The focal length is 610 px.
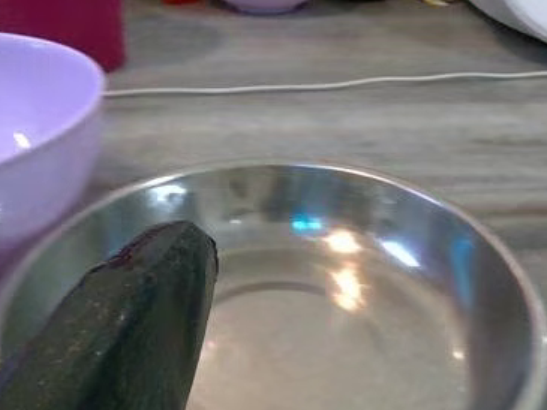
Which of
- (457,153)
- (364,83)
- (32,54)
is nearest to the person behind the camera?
(32,54)

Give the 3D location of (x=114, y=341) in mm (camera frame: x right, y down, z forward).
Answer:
(-17, 15, 67)

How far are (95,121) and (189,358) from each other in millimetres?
134

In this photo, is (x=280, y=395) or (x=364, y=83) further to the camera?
(x=364, y=83)

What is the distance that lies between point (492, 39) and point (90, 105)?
0.400m

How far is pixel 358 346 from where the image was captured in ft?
0.643

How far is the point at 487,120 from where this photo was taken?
0.356 meters

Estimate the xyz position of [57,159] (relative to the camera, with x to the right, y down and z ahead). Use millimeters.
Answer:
(-64, -14, 192)

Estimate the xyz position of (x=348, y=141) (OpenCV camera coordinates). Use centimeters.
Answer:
(4.1, -3.5, 33.0)

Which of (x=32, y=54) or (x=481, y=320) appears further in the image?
(x=32, y=54)

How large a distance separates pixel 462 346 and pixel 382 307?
0.032m

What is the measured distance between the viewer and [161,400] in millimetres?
79

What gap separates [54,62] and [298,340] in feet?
0.487

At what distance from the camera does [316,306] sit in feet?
0.691

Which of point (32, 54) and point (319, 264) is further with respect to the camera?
point (32, 54)

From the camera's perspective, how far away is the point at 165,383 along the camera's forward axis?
81 millimetres

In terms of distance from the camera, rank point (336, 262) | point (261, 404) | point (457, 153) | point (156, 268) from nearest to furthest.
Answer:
point (156, 268) < point (261, 404) < point (336, 262) < point (457, 153)

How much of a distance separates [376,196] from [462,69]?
251 millimetres

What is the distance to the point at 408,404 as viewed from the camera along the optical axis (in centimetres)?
17.4

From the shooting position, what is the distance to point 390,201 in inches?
8.79

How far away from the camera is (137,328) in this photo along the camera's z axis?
2.78 inches

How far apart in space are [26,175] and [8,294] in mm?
34

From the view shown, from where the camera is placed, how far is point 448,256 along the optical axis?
204mm
